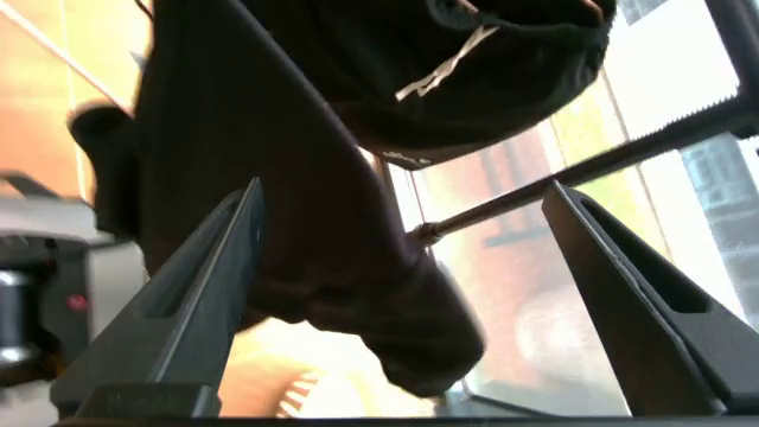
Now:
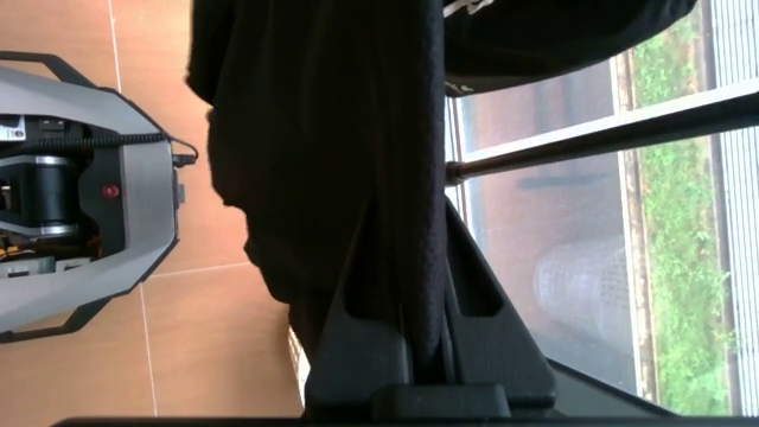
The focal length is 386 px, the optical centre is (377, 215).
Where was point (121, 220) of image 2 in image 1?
[87, 331]
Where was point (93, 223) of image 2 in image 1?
[53, 339]
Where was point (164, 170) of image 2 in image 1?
[134, 272]
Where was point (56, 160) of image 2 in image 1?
[16, 280]
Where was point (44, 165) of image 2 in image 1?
[3, 286]
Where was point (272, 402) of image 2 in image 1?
out of view
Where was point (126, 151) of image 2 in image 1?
[93, 258]
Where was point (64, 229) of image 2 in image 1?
[19, 351]
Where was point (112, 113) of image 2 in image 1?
[78, 221]
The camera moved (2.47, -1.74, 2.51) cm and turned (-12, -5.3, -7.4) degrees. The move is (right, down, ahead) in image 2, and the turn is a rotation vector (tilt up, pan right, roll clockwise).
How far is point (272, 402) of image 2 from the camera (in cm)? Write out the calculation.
Same point in image 1: out of view, so can't triangulate
Estimated depth ≈ 122.5 cm
